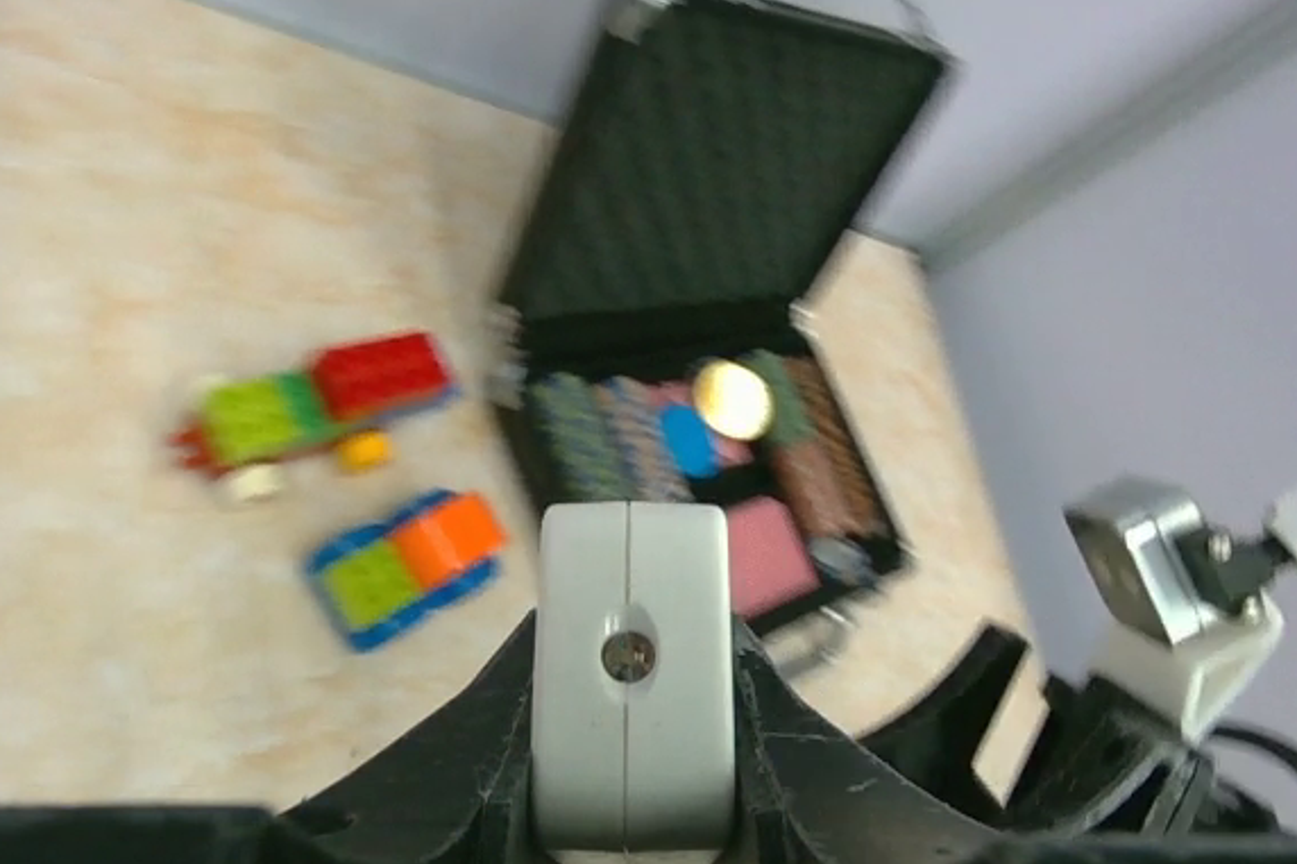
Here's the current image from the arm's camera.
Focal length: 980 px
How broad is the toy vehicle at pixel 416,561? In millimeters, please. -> 49 millimeters
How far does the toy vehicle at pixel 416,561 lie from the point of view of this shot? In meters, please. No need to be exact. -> 0.47 meters
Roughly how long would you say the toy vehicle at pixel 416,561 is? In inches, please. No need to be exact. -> 4 inches
